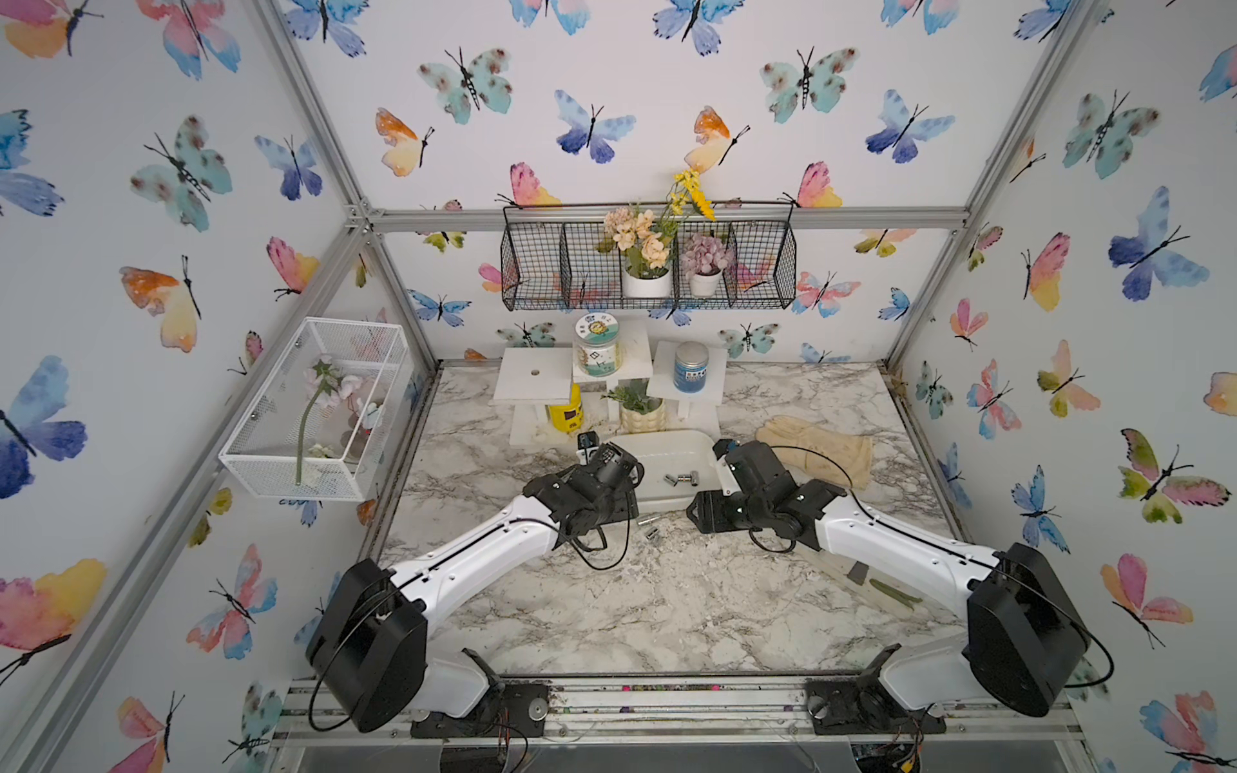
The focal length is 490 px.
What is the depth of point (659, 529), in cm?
95.0
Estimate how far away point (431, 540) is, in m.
0.939
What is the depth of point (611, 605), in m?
0.861
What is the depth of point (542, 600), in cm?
86.8
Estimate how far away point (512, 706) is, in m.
0.756
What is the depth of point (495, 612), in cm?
85.4
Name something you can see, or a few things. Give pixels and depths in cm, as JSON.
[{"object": "white tiered display stand", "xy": [531, 380], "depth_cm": 99.1}, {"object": "green lidded white jar", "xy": [597, 334], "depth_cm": 84.1}, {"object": "blue can", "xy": [690, 362], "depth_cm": 90.6}, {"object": "small potted green plant", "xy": [638, 414], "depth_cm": 100.8}]
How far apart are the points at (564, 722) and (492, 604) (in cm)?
22.9
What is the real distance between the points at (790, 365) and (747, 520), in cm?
62.5
